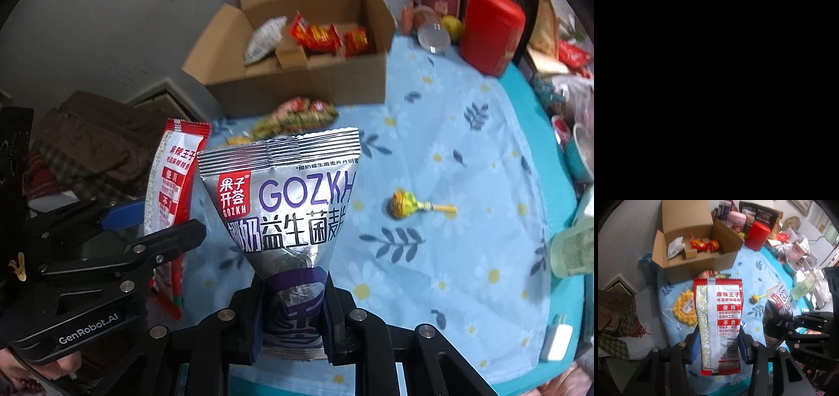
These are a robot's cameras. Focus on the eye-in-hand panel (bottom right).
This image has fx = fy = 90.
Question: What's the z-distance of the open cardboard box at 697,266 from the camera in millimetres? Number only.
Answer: 242

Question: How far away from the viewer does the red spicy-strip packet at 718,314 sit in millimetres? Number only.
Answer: 101

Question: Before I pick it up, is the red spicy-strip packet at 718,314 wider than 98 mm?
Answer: nope

